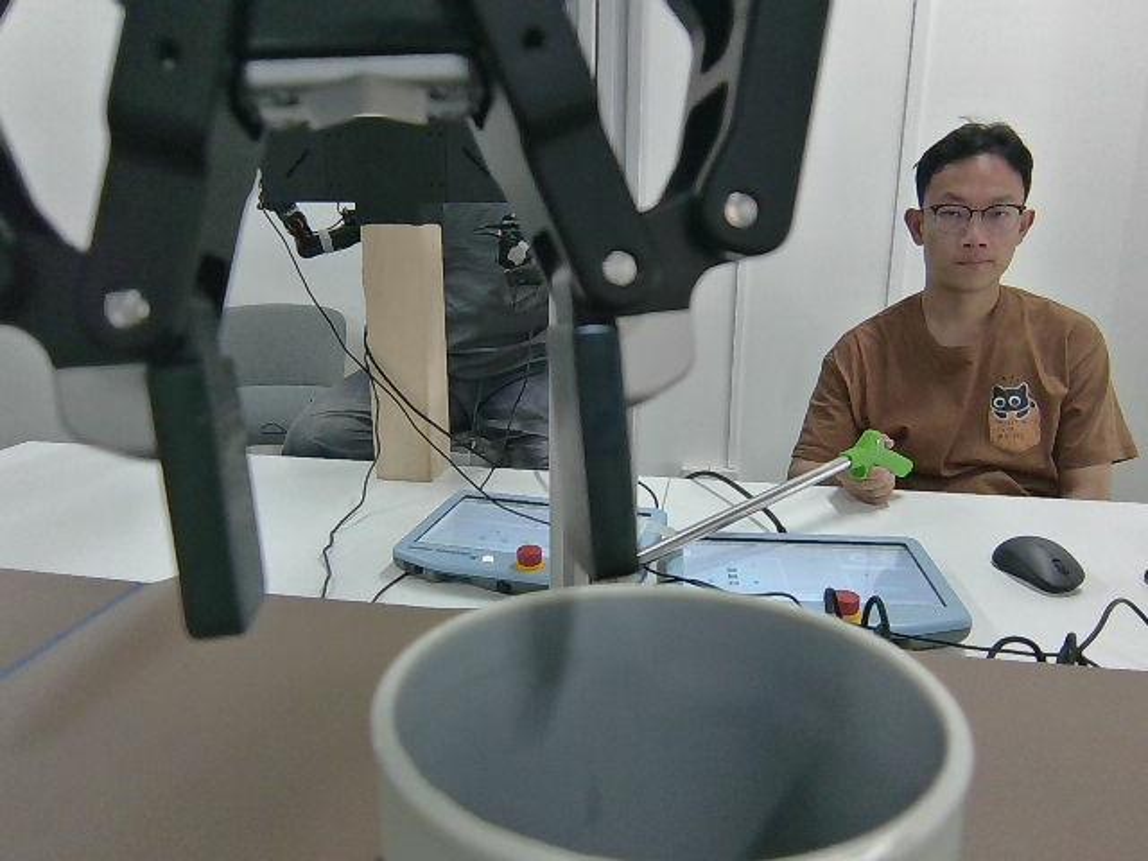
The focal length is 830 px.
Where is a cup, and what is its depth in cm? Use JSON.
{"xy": [587, 721], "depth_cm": 15.7}
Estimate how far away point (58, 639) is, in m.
0.62
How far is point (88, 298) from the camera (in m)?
0.12
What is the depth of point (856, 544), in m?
0.99
